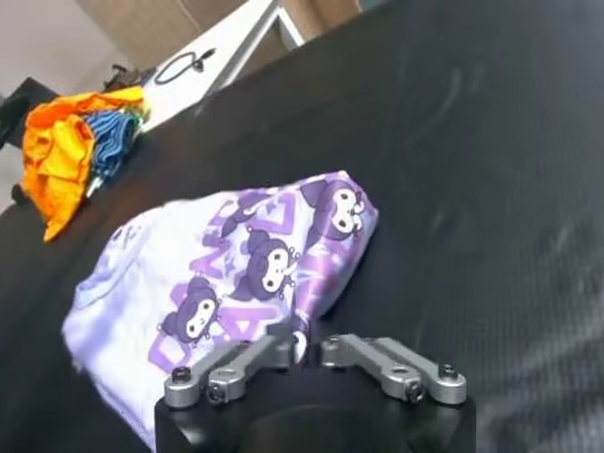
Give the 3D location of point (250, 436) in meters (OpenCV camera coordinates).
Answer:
(-0.017, 0.068, 0.129)

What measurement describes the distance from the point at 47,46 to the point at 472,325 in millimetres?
4392

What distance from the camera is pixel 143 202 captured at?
0.581 metres

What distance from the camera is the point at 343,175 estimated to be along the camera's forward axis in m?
0.274

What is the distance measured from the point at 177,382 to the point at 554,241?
17.8 cm

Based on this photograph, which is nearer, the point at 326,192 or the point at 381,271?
the point at 381,271

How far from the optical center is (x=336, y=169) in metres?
0.338

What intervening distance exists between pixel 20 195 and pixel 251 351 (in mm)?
1418

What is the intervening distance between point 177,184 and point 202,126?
0.142m

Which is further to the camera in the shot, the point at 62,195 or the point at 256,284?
the point at 62,195

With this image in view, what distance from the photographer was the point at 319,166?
35.5 cm

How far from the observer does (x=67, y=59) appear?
11.915 feet

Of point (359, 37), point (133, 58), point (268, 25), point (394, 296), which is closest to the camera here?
point (394, 296)

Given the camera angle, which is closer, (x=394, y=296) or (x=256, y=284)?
(x=394, y=296)

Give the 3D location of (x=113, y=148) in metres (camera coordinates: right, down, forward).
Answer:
(-0.384, -0.158, 0.804)

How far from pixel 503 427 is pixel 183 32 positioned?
246.6cm

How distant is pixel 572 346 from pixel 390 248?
108 mm

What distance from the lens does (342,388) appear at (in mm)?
159

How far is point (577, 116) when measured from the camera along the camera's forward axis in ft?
0.758

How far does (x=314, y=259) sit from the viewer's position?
0.808 ft

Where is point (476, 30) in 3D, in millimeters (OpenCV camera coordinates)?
(144, -163, 344)

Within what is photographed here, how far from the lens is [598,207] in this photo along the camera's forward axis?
0.191 metres

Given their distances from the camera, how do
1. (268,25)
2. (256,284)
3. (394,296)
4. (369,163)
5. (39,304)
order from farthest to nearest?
(268,25)
(39,304)
(369,163)
(256,284)
(394,296)
